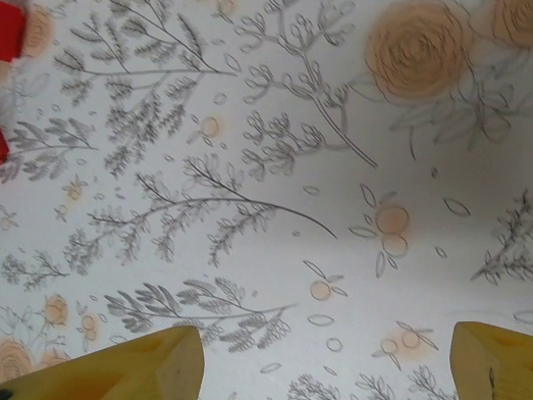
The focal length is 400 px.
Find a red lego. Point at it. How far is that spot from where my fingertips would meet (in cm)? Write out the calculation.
Where the fingertips would meet: pixel (327, 342), depth: about 9.3 cm
Red lego: pixel (3, 52), depth: about 22.3 cm
Ahead = object depth - fingertip depth = 22.3 - 9.3 = 13.0 cm
Right of the fingertips: about -18.2 cm
Down from the fingertips: about -11.4 cm
Total distance = sqrt(ahead^2 + right^2 + down^2) = sqrt(13.0^2 + (-18.2)^2 + (-11.4)^2) = 25.1 cm
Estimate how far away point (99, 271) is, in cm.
21.2
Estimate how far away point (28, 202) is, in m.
0.233
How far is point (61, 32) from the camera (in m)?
0.221
